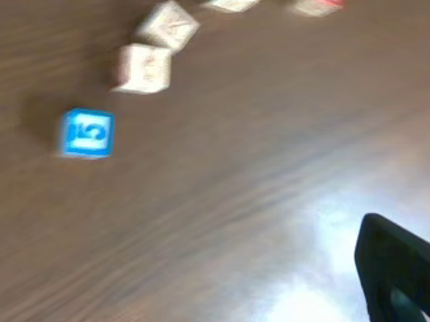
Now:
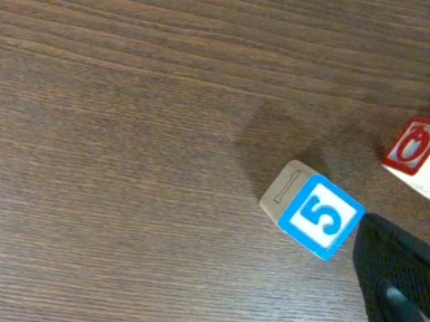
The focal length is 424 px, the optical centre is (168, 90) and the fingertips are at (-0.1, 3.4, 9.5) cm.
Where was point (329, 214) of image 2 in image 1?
[95, 127]
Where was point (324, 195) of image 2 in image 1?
[85, 119]
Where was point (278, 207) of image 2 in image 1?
[63, 143]
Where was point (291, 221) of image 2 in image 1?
[74, 144]
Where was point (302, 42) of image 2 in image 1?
[27, 44]
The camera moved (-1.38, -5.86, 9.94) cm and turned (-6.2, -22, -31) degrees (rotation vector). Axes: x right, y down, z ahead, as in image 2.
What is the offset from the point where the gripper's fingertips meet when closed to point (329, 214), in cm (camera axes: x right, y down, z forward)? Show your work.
In image 1: (95, 127)
Lens distortion: small
Without the rotation = (95, 127) rotated by (6.2, 22, 31) degrees = (256, 83)
Shift in y = 83 − 214 = -131 px
Pixels from centre = 83 − 90 = -7 px
Depth = (focal length × move down − pixels from centre × move ahead) ÷ shift = (424 × (-5.86) − (-7) × 9.94) ÷ (-131) = (-2484.64 − (-69.58)) ÷ (-131) = -2415.06 ÷ (-131) = 18.4 cm
Right of the camera = (x − centre x) × depth ÷ focal length = (329 − 168) × 18.4 ÷ 424 = 7.0 cm
Down from the camera = (y − centre y) × depth ÷ focal length = (214 − 90) × 18.4 ÷ 424 = 5.4 cm
Offset = (right, down, depth) − fingertips = (7.0, 5.4, 18.4) − (-0.1, 3.4, 9.5) = (7.1, 2.0, 8.9) cm
Is that point where the fingertips would close? no
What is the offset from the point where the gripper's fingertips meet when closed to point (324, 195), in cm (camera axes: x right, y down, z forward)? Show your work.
In image 1: (85, 119)
Lens distortion: small
Without the rotation = (85, 119) rotated by (6.2, 22, 31) degrees = (251, 71)
Shift in y = 71 − 195 = -124 px
Pixels from centre = 71 − 90 = -19 px
Depth = (focal length × move down − pixels from centre × move ahead) ÷ shift = (424 × (-5.86) − (-19) × 9.94) ÷ (-124) = (-2484.64 − (-188.86)) ÷ (-124) = -2295.78 ÷ (-124) = 18.5 cm
Right of the camera = (x − centre x) × depth ÷ focal length = (324 − 168) × 18.5 ÷ 424 = 6.8 cm
Down from the camera = (y − centre y) × depth ÷ focal length = (195 − 90) × 18.5 ÷ 424 = 4.6 cm
Offset = (right, down, depth) − fingertips = (6.8, 4.6, 18.5) − (-0.1, 3.4, 9.5) = (6.9, 1.2, 9.0) cm
Is that point where the fingertips would close? no
